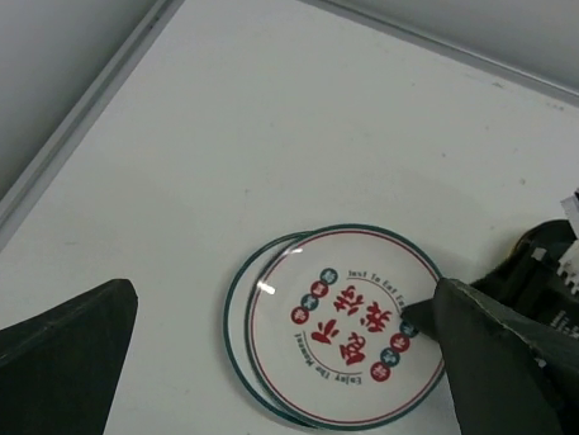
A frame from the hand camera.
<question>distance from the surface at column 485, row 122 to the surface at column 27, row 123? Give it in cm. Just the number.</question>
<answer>53.2</answer>
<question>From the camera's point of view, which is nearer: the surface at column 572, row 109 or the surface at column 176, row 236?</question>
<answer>surface at column 176, row 236</answer>
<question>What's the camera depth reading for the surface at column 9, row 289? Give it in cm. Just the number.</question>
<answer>42.4</answer>
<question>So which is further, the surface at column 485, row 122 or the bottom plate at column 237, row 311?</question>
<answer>surface at column 485, row 122</answer>
